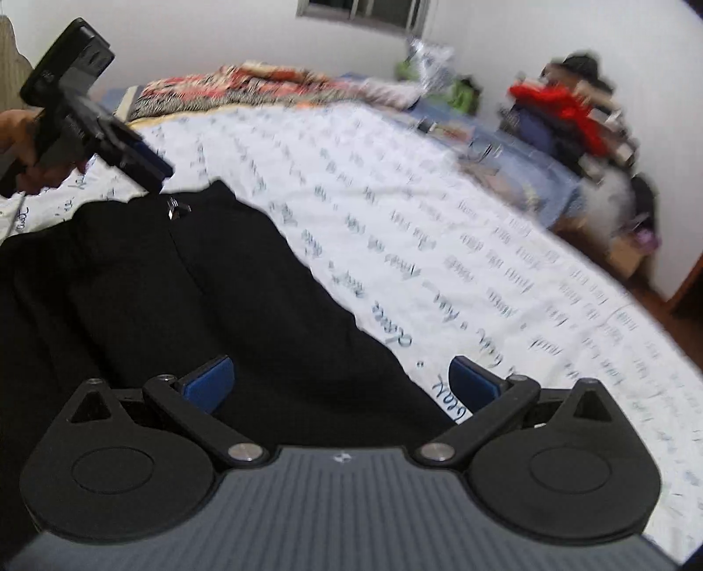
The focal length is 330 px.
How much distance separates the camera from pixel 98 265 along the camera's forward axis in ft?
0.751

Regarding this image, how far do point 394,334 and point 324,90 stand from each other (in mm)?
1205

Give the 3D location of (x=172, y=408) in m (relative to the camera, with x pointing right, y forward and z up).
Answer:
(-0.043, 0.069, -0.031)

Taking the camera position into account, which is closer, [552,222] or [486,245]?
[486,245]

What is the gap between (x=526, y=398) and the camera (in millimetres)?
74

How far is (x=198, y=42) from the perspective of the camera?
61.20 inches

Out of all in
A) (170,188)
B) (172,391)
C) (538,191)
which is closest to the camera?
(172,391)

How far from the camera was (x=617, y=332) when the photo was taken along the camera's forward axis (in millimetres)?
327

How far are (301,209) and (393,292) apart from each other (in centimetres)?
15.9

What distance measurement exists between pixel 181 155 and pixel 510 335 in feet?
1.732

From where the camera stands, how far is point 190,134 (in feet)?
1.799

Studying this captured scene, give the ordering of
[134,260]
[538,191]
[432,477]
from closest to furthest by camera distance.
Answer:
[432,477] < [134,260] < [538,191]

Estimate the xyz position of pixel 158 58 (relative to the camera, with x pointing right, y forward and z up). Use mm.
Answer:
(-1197, 1485, 1434)

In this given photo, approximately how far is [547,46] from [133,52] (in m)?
3.010

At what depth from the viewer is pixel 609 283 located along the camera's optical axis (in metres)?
0.424

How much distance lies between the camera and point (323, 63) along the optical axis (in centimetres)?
206.1

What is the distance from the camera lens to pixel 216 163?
1.465 feet

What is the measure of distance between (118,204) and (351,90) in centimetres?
121.5

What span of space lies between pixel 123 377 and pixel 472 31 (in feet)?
11.059

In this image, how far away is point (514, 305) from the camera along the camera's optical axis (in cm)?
33.0

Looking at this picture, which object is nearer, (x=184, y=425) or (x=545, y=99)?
(x=184, y=425)

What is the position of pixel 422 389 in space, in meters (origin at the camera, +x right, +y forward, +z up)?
(0.056, 0.221, -0.077)

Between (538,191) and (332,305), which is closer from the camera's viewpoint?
(332,305)
